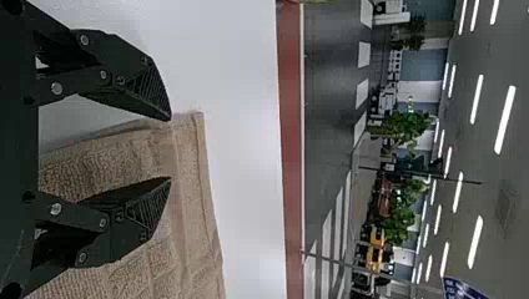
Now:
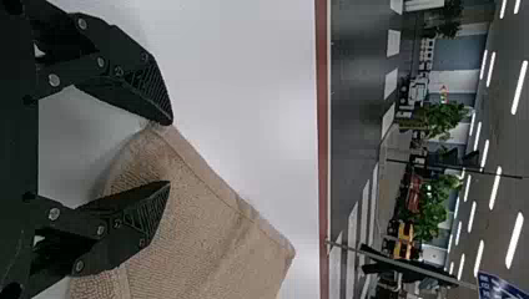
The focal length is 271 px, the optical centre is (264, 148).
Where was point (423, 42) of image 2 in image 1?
[391, 54]
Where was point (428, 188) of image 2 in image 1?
[398, 193]
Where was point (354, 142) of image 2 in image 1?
[328, 151]
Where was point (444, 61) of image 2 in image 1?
[411, 72]
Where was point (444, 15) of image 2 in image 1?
[410, 29]
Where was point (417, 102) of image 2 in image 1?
[386, 111]
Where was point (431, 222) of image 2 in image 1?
[400, 226]
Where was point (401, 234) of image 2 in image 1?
[373, 239]
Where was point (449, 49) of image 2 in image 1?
[415, 60]
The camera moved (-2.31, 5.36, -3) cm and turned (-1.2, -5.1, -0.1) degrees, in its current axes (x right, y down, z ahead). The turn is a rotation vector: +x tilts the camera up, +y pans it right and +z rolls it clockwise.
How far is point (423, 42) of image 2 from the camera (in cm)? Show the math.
Same point in image 1: (391, 54)
Lens distortion: small
With the camera's turn undone = (391, 54) rotated by (1.2, 5.1, 0.1) degrees = (423, 43)
Disparity in y = 43 − 42 = 1 px, too small to triangulate
Depth by eye ≈ 1279.5 cm
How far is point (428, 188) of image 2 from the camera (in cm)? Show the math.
Same point in image 1: (398, 193)
Lens distortion: small
With the camera's turn undone = (398, 193) rotated by (1.2, 5.1, 0.1) degrees = (429, 190)
Disparity in y = 190 − 188 = 2 px, too small to triangulate
Depth by eye ≈ 1206.7 cm
